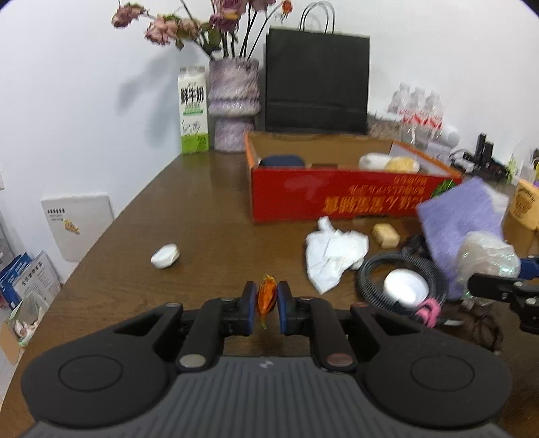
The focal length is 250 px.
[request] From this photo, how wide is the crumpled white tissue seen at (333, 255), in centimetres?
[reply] 4.8 centimetres
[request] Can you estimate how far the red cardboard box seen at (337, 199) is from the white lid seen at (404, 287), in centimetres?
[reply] 14.3 centimetres
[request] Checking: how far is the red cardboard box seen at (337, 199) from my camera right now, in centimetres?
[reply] 29.8 centimetres
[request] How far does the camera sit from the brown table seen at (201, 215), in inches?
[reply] 12.9 inches
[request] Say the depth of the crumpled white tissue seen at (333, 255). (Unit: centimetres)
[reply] 22.6 centimetres
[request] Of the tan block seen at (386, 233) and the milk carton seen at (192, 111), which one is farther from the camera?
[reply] the milk carton
